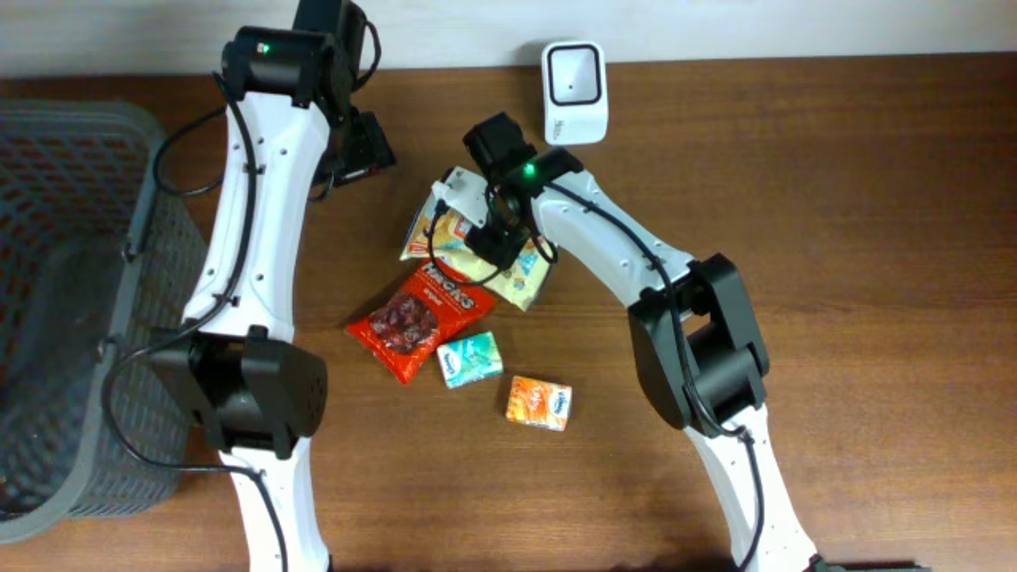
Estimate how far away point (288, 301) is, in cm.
53.4
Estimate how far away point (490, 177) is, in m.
0.799
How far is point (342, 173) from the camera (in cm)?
71.5
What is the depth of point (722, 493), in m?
0.653
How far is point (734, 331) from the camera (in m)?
0.577
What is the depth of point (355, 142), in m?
0.724
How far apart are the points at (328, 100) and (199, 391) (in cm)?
23.8
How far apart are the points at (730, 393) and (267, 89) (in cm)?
42.9
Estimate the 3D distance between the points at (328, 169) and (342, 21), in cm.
13.8
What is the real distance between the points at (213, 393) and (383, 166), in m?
0.305
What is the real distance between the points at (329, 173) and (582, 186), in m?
0.246
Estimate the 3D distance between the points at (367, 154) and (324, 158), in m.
0.065
